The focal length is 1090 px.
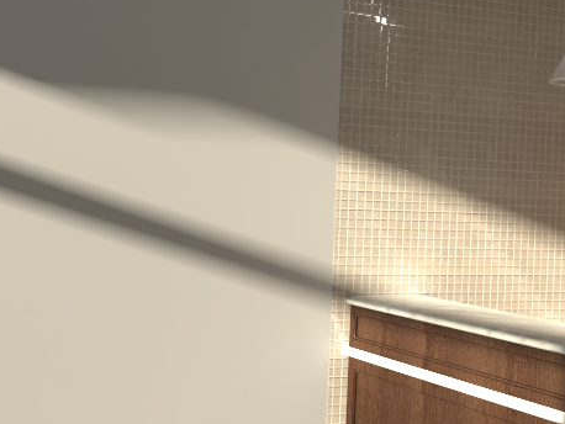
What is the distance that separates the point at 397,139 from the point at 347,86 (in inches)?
11.1

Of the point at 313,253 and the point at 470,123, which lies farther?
the point at 470,123

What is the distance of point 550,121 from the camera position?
14.1ft

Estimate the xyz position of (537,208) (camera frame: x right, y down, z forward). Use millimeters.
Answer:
(982, -13, 4276)

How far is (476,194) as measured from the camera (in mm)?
4147

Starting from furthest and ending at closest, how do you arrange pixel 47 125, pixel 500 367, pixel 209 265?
pixel 209 265 → pixel 47 125 → pixel 500 367

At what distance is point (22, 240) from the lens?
338 cm

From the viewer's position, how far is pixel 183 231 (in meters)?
3.62

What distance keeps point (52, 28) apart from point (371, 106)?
1189 millimetres

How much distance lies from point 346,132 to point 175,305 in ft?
2.86

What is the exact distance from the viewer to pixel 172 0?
357cm

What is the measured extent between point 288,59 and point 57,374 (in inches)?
51.9

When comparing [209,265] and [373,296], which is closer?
[209,265]

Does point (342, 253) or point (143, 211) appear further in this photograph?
point (342, 253)

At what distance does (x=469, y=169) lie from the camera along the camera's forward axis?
4.13 m

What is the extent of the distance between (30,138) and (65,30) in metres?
0.36

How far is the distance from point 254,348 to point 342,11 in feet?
4.01

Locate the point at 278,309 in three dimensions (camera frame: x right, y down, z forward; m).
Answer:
(-0.02, 0.34, 3.79)

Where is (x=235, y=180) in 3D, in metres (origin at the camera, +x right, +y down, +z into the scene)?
(-0.16, -0.11, 3.70)

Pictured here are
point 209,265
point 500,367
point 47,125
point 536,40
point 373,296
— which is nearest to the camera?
point 500,367

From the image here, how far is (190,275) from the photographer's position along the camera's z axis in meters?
3.64

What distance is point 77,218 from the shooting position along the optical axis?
346 cm

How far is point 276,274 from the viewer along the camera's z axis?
3.78 metres
